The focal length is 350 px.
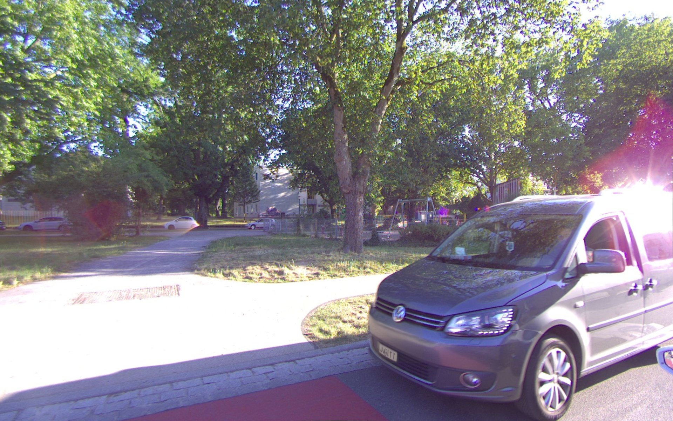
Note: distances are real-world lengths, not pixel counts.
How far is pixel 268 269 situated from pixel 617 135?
73.2ft

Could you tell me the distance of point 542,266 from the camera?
3.01 meters

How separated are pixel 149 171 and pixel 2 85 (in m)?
13.6

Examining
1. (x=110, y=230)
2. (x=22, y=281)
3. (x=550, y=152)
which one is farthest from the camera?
(x=110, y=230)

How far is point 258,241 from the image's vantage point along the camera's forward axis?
46.7 ft

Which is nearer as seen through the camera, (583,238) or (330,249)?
(583,238)

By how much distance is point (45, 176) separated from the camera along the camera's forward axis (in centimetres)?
1467

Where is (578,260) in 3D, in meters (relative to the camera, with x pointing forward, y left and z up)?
(3.07, -2.13, -0.40)

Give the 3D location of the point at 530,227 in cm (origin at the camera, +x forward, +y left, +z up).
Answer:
(401, -222, -16)

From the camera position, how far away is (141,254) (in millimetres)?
10151

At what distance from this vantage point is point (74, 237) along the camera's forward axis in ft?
53.7

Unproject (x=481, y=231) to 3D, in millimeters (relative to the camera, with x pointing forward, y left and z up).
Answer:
(4490, -1857, -232)

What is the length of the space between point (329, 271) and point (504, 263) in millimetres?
5468

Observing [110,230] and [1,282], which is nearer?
[1,282]

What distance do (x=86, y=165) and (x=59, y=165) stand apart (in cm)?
357

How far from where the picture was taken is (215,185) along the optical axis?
31453 millimetres

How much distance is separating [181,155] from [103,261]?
19.4 meters

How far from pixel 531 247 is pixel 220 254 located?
26.8 ft

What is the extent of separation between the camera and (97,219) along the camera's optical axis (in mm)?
16139

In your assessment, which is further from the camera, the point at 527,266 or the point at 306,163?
the point at 306,163

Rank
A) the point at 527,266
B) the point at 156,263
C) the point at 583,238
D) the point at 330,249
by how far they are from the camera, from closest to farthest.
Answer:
the point at 527,266 < the point at 583,238 < the point at 156,263 < the point at 330,249

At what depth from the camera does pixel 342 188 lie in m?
10.7

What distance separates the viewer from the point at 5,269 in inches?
287
